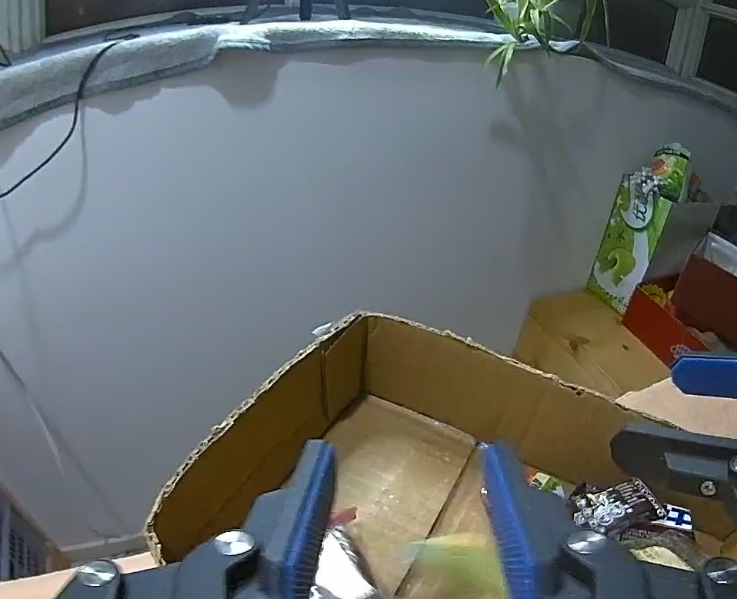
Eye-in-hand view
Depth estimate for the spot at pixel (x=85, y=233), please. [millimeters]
About 461mm
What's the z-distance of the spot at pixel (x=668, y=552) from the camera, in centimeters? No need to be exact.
About 16cm
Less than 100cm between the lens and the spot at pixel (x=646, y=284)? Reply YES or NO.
YES
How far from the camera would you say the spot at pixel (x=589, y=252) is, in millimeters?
About 807mm
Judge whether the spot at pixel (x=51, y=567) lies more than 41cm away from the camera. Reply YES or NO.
YES
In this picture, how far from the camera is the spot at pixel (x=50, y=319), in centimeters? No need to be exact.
About 49cm
